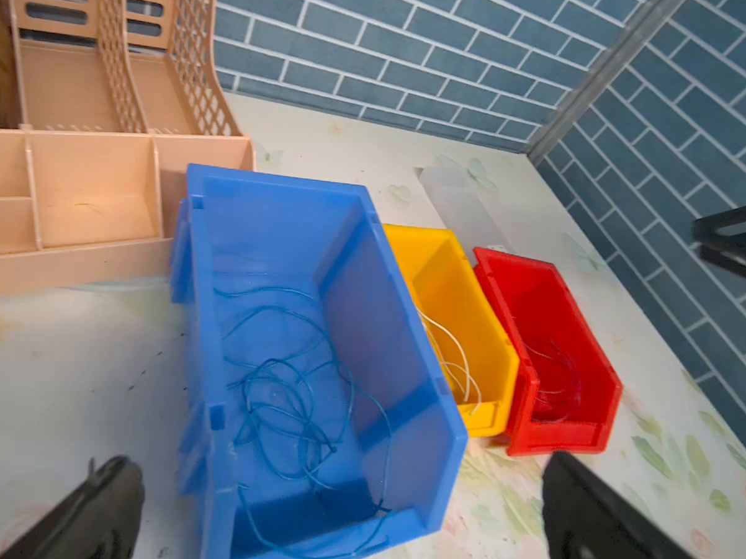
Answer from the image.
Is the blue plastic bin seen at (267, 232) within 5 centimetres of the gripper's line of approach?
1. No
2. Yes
1
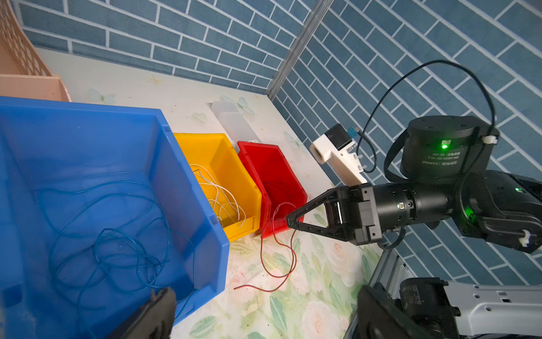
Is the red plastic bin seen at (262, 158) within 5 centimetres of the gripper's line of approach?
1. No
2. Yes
1
